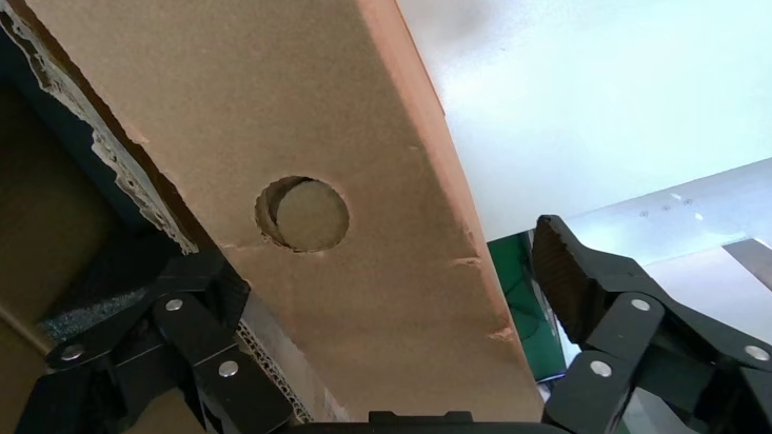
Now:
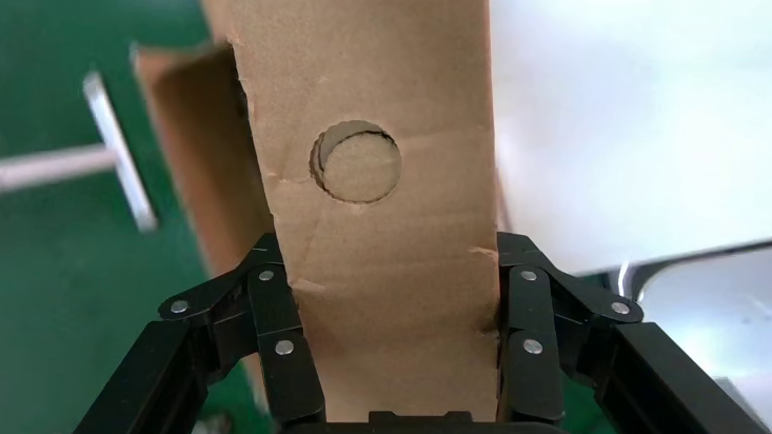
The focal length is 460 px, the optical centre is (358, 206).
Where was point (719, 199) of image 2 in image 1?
[653, 138]
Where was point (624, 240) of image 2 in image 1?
[527, 203]
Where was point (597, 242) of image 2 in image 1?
[492, 209]
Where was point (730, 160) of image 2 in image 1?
[674, 82]
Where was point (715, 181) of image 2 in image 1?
[651, 113]
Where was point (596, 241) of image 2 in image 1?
[491, 208]
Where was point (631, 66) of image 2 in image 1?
out of view
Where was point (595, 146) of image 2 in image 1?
[484, 75]
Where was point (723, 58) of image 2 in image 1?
out of view
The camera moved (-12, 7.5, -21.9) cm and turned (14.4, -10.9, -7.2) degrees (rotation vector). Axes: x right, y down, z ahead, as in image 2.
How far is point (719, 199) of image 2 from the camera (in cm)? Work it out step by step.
Same point in image 1: (653, 138)
Lens distortion: small
Corrected for the turn = (653, 138) rotated by (-14.4, 10.9, 7.2) degrees = (797, 303)
Parallax in y = 303 - 199 = 104 px
Pixels from centre = 303 - 206 = 97 px
Depth = (focal length * move down - pixels from centre * move ahead) / parallax = (460 * 7.5 - 97 * (-21.9)) / 104 = (3450 - (-2124.3)) / 104 = 5574.3 / 104 = 53.6 cm
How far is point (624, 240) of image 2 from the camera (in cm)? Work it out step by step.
Same point in image 1: (527, 203)
Lens distortion: small
Corrected for the turn = (527, 203) rotated by (-14.4, 10.9, 7.2) degrees = (636, 357)
Parallax in y = 357 - 240 = 117 px
Pixels from centre = 357 - 206 = 151 px
Depth = (focal length * move down - pixels from centre * move ahead) / parallax = (460 * 7.5 - 151 * (-21.9)) / 117 = (3450 - (-3306.9)) / 117 = 6756.9 / 117 = 57.8 cm
